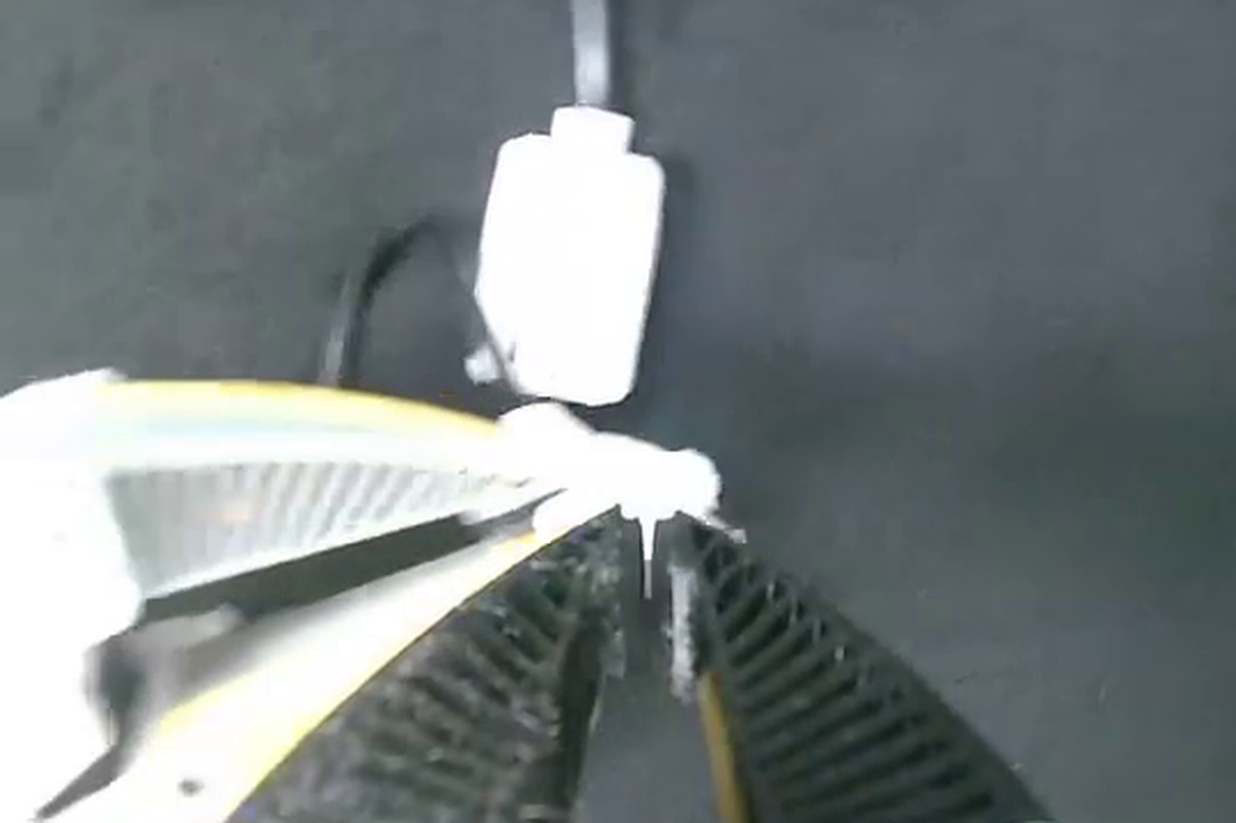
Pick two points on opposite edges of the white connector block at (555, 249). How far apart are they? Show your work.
True span ≈ 3.4 cm
Edge pixels: (483, 237), (655, 267)
Span in pixels = √((655 − 483)² + (267 − 237)²) = 175 px
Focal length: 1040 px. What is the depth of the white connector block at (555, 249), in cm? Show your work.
Distance from the camera = focal length × true span / span in pixels = 1040 × 3.4 / 175 = 20.2 cm
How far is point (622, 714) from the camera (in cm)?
24.4
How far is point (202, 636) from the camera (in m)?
0.155
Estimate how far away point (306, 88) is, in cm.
21.2
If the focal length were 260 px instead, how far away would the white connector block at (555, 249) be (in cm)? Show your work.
Distance from the camera = focal length × true span / span in pixels = 260 × 3.4 / 175 = 5.1 cm
